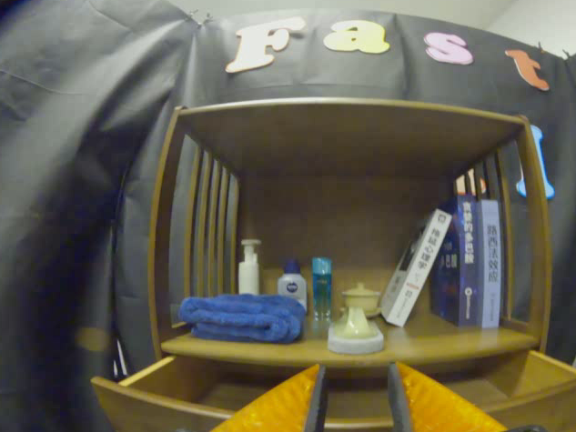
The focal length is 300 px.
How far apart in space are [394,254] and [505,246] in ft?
0.968

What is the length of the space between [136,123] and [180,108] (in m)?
0.462

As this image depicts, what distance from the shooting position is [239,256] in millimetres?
713

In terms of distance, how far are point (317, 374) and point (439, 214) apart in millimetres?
480

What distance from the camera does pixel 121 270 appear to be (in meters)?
0.725

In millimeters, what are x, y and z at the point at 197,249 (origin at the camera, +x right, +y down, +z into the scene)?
(-167, 65, 527)

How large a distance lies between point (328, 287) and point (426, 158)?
37.7 centimetres

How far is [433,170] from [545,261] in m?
0.392

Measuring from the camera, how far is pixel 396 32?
0.905 metres

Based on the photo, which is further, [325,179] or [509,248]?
[325,179]

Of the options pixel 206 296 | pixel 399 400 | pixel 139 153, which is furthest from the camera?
pixel 139 153

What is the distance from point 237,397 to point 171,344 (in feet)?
0.497

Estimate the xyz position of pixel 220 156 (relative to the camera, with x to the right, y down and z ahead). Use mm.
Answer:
(-147, -145, 615)

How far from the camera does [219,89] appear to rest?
935 millimetres

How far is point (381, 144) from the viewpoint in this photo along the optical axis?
0.528 metres

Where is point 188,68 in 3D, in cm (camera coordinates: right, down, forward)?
(-40.7, -63.6, 94.5)

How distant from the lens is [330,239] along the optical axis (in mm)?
708

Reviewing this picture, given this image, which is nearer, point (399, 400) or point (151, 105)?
point (399, 400)

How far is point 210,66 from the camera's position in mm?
971

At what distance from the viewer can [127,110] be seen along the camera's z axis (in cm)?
74.4

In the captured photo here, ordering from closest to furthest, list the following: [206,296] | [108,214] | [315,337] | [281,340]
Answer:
1. [281,340]
2. [315,337]
3. [206,296]
4. [108,214]

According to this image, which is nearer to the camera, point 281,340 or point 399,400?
point 399,400

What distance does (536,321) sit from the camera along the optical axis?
0.286m
